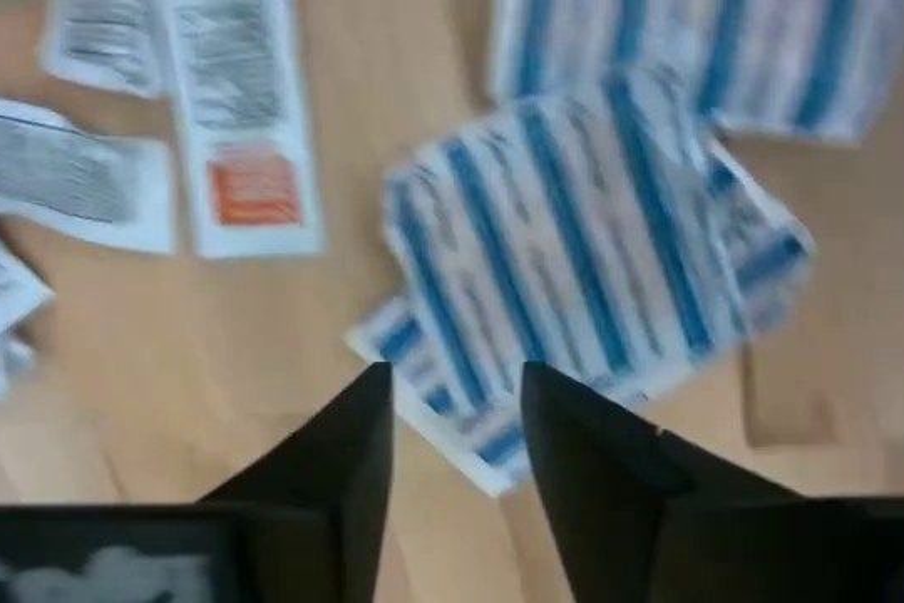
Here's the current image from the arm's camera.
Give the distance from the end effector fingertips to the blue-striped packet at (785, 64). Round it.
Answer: 3 in
